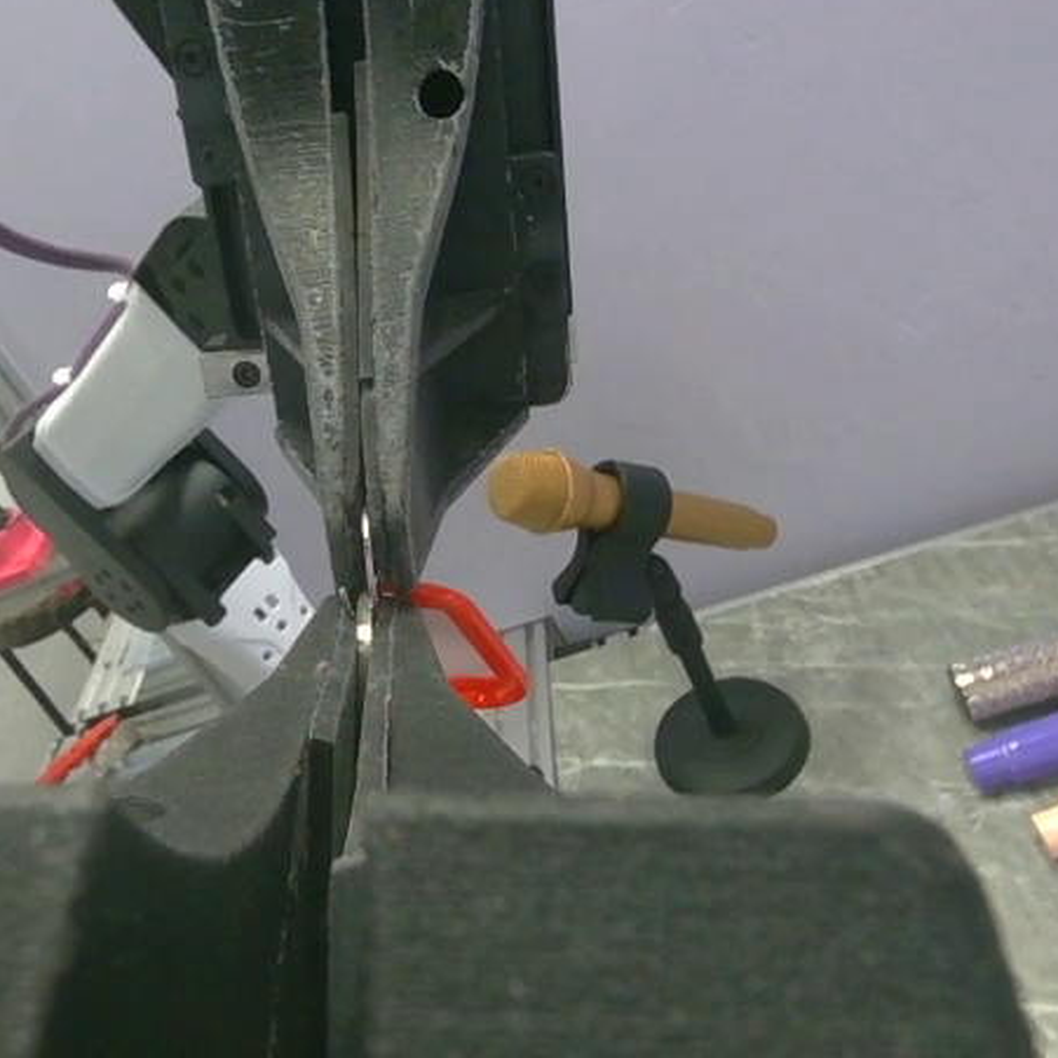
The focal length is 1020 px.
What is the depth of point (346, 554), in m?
0.141
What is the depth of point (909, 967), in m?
0.030
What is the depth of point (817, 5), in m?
0.636
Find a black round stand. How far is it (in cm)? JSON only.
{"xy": [740, 763], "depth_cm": 71.1}
